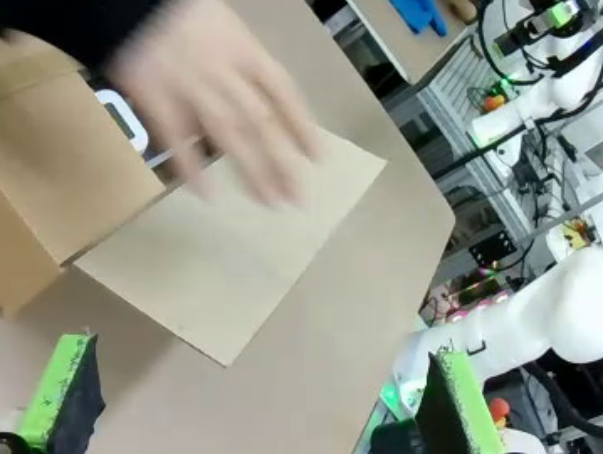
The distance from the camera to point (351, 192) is 22.0 inches.
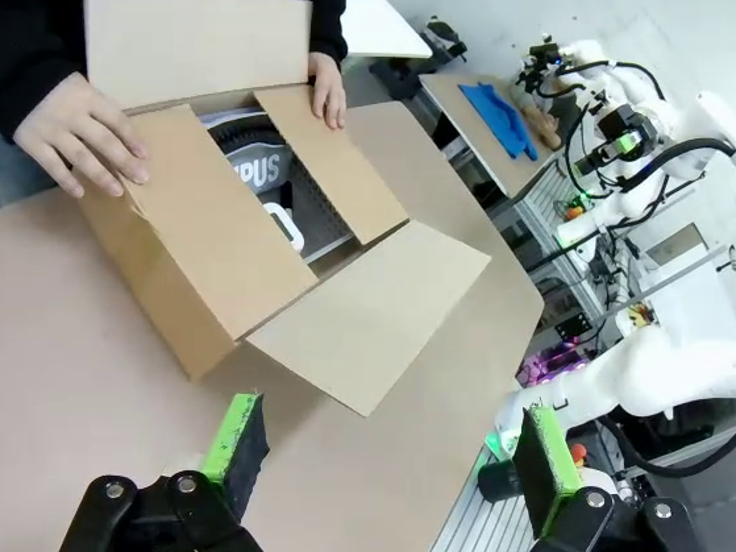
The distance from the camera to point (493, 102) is 79.5 inches.
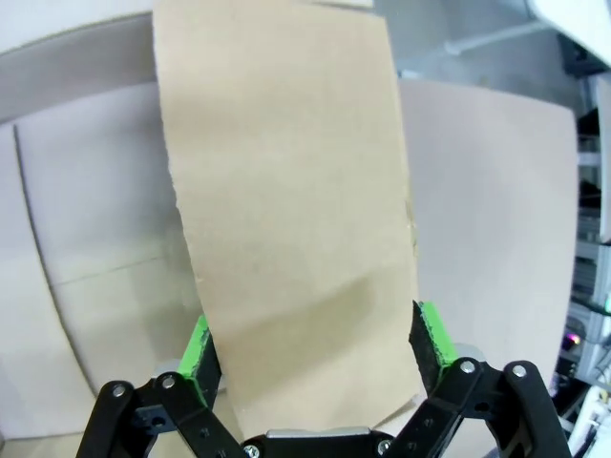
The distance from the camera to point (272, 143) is 5.1 inches.
